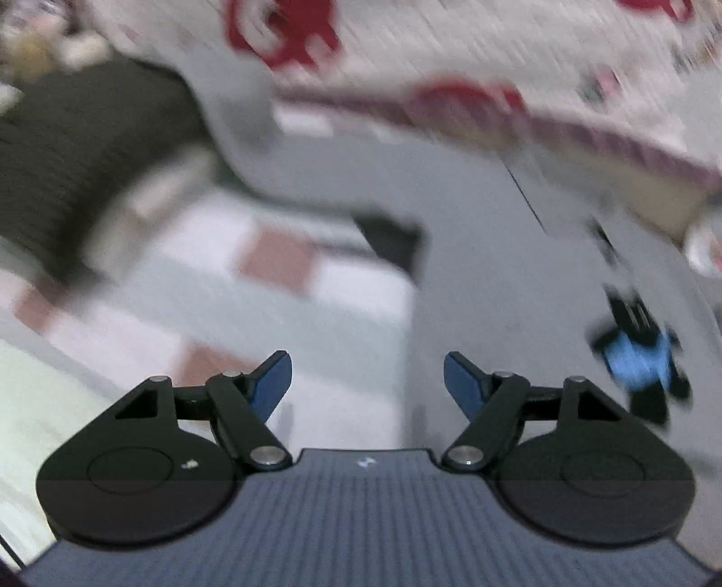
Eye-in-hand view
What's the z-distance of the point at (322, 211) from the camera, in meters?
0.317 meters

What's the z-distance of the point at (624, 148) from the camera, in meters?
0.440 meters

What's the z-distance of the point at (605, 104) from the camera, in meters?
0.400 meters

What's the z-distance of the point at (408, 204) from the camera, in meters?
0.347 meters

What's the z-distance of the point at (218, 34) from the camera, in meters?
0.447 meters

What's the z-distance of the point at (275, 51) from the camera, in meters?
0.469 meters

